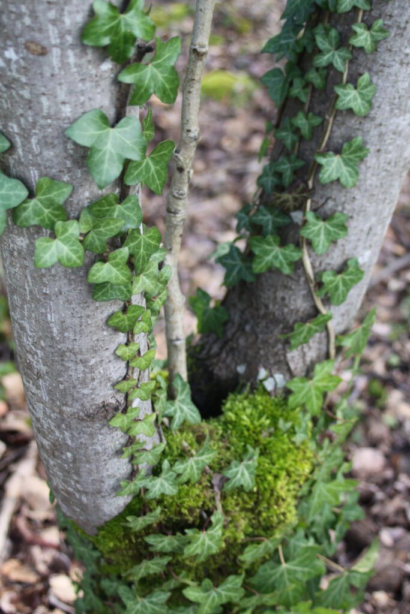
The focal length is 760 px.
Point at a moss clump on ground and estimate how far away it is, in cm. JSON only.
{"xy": [205, 496], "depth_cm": 61.3}
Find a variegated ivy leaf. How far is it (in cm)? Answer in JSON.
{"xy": [107, 144], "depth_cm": 42.6}
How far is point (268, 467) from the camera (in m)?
0.639
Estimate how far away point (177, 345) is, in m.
0.637
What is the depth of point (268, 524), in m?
0.632
